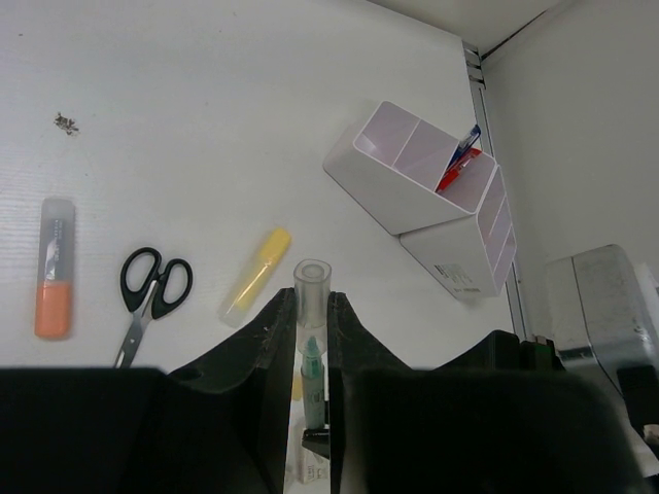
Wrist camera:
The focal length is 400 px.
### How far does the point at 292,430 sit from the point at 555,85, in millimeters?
Approximately 701mm

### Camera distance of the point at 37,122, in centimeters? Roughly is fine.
Approximately 35cm

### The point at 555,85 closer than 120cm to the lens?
Yes

